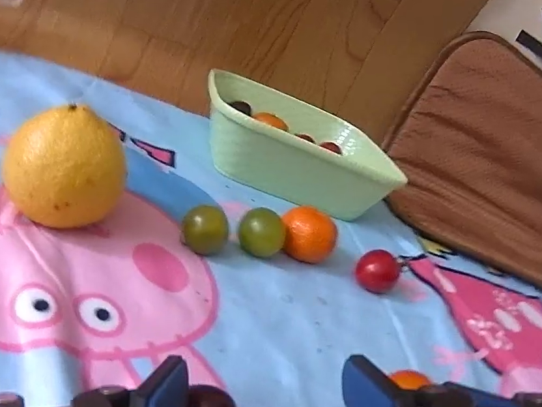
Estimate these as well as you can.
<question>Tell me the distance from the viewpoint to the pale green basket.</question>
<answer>35.3 centimetres.</answer>
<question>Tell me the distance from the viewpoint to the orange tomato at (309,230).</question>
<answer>29.5 centimetres.</answer>
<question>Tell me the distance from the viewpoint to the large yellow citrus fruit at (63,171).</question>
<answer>20.4 centimetres.</answer>
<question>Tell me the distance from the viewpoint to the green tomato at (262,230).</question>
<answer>28.1 centimetres.</answer>
